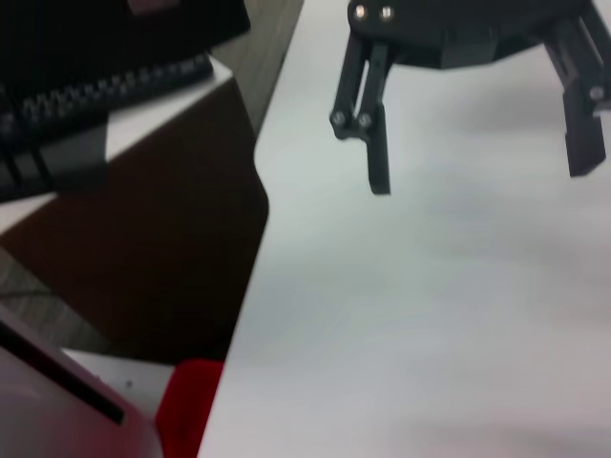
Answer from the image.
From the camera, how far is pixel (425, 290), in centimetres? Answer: 31.0 centimetres
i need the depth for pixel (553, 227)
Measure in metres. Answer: 0.318 metres
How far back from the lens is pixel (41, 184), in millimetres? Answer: 705 millimetres
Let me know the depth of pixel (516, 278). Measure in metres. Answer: 0.305 metres
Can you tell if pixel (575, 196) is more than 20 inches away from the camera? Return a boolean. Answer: false
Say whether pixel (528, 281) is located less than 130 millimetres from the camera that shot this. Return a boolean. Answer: false
